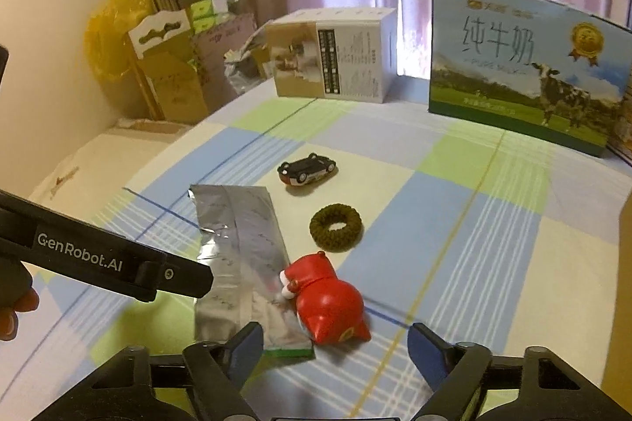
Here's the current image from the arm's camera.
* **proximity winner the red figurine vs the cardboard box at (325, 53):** The red figurine
